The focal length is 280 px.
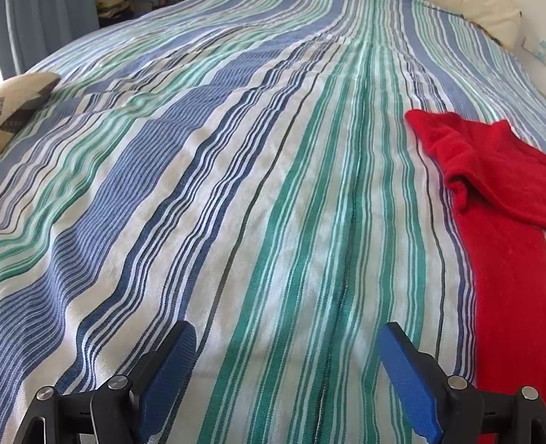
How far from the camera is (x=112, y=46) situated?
46.1 cm

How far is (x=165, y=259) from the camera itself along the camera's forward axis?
0.466 feet

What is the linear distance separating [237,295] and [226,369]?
0.037m

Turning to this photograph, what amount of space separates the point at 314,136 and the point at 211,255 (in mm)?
131

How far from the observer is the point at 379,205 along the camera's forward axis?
0.566ft

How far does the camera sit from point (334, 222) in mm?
160

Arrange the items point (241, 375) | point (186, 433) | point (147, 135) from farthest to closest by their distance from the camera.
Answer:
point (147, 135) > point (241, 375) > point (186, 433)

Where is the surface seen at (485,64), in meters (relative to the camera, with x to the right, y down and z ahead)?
(0.873, -0.700, 0.777)

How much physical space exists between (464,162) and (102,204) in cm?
27.9

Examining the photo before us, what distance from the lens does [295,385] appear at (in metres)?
0.104

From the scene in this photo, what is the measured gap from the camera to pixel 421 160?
22.0 centimetres

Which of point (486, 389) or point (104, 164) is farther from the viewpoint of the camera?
point (104, 164)

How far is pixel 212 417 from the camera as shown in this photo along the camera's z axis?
92 millimetres

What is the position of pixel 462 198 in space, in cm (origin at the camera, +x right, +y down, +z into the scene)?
(14.7, -2.2, 18.2)

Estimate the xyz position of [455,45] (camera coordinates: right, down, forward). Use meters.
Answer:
(0.754, -0.784, 0.822)

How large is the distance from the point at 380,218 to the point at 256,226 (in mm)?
77

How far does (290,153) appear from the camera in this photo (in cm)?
20.1

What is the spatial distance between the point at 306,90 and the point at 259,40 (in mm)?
252

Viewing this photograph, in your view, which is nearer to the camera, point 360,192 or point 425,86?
point 360,192

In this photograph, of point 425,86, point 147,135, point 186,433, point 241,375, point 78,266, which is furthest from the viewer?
point 425,86

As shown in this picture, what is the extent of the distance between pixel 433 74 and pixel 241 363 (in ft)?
1.892

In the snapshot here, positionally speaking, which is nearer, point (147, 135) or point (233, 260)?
point (233, 260)

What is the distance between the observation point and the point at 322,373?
0.108 meters
